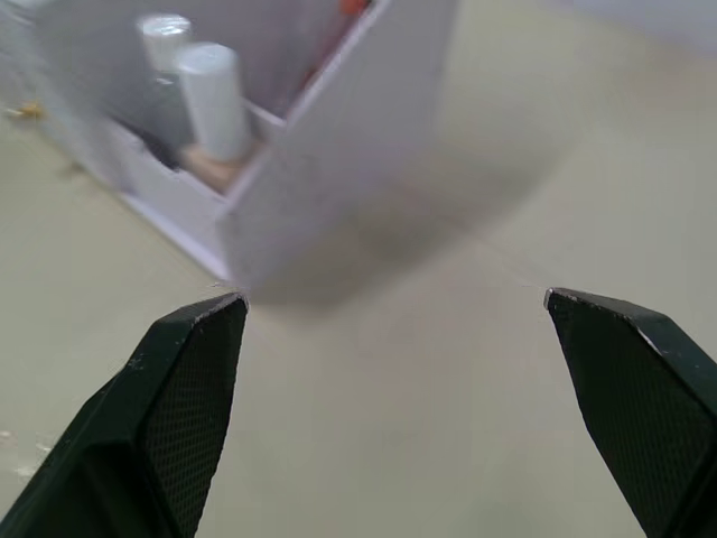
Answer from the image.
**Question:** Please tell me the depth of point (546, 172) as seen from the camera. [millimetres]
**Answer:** 332 mm

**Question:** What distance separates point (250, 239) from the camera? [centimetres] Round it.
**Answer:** 22 cm

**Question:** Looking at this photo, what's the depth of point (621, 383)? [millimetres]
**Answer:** 74 mm

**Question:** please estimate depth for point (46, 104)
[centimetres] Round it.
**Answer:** 24 cm

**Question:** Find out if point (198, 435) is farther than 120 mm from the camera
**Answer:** Nope

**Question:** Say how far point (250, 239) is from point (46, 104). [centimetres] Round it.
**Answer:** 14 cm

